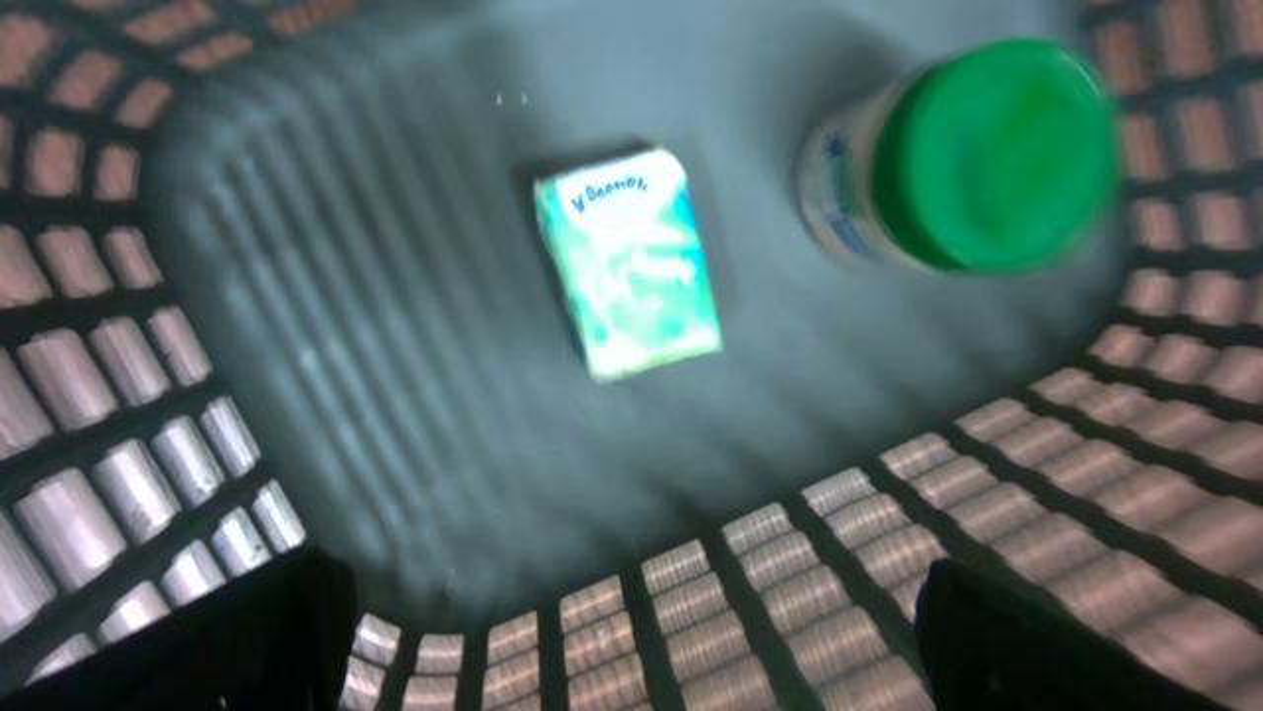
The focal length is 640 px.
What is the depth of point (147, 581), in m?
0.173
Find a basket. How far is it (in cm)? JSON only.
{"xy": [1076, 484], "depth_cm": 21.4}
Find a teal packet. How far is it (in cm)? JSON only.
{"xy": [616, 216], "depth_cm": 22.8}
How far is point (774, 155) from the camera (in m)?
0.258
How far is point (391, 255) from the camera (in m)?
0.246
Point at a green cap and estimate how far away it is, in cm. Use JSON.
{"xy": [997, 141], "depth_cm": 18.0}
